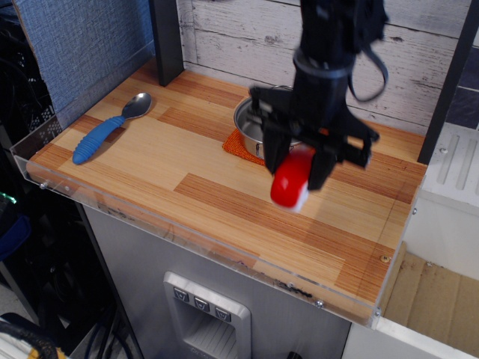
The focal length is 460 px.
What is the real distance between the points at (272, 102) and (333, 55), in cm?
6.7
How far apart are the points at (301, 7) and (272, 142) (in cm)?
10.4
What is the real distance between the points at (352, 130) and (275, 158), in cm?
6.9
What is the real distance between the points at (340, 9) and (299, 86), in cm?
5.7
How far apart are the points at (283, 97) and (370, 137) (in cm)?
7.1
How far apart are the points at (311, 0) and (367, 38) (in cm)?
4.3
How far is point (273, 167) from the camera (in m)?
0.372
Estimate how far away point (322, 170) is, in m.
0.344
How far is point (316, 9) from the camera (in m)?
0.274
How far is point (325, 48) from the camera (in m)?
0.284
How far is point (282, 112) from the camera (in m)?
0.347
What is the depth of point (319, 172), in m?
0.347
